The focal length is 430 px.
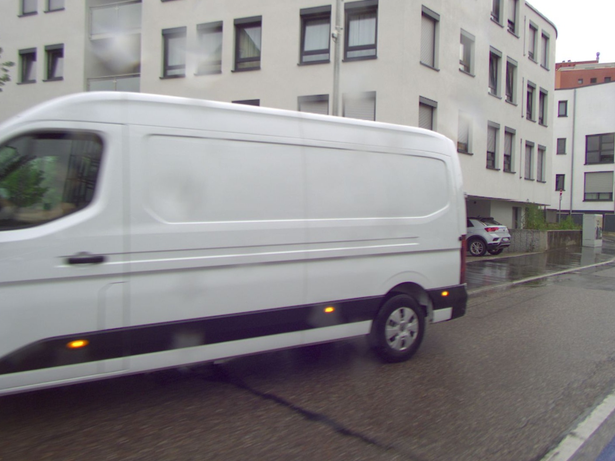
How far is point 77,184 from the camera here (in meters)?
3.03

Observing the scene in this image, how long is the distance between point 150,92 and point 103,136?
0.51 m

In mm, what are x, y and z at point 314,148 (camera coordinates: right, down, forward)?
(63, -744, 4072)

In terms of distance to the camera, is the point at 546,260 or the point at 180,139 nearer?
the point at 180,139

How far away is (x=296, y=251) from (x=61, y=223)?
1887 mm

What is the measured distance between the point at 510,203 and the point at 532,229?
2.11m

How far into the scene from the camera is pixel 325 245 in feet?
13.3

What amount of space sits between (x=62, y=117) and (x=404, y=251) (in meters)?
3.33

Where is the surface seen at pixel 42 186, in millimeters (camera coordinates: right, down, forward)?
(-1856, -296, 2930)

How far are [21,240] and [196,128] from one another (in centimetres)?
149

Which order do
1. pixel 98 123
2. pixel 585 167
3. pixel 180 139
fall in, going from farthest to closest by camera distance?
pixel 585 167
pixel 180 139
pixel 98 123

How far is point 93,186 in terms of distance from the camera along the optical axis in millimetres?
3041

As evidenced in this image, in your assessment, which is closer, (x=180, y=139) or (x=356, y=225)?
(x=180, y=139)

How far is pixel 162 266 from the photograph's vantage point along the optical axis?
3295 mm

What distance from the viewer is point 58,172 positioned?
9.69 feet

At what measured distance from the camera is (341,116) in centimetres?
427

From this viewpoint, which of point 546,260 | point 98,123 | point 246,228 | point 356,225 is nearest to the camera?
point 98,123

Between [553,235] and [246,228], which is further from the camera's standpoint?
[553,235]

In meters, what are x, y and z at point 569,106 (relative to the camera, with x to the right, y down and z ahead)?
(20.98, -9.58, 35.48)

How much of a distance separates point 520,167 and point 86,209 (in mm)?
19225

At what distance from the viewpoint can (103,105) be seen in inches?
125

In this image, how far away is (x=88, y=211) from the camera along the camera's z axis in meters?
3.06

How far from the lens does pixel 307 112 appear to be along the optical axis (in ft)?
13.3
